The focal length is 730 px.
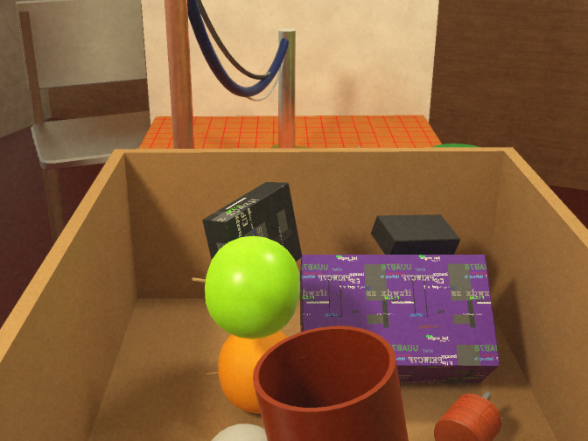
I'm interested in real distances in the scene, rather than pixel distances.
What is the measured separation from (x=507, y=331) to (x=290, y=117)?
0.562m

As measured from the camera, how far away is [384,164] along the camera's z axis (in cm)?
73.6

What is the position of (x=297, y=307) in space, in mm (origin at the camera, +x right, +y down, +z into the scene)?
(4, 92, 779)

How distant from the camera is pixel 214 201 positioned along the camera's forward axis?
749 mm

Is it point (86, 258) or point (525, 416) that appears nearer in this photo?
point (86, 258)

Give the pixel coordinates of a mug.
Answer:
[331,381]

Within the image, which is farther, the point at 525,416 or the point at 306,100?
the point at 306,100

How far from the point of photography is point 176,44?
761 millimetres

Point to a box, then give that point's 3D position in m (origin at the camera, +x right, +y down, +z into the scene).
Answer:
(415, 234), at (0.108, 0.013, 0.662)

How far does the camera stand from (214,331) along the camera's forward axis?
736 millimetres

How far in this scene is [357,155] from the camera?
2.400ft

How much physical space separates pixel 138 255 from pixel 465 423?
1.251 ft

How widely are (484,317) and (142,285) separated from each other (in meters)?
0.363

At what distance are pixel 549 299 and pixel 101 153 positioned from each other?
1710 mm

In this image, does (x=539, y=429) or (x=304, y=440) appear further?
(x=539, y=429)

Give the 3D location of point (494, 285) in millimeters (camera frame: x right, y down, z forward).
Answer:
(206, 67, 765)

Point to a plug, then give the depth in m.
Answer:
[469,420], 0.561 m

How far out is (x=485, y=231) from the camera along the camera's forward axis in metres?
0.768

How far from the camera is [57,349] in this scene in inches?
19.86

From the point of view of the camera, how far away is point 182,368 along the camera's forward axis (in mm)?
677
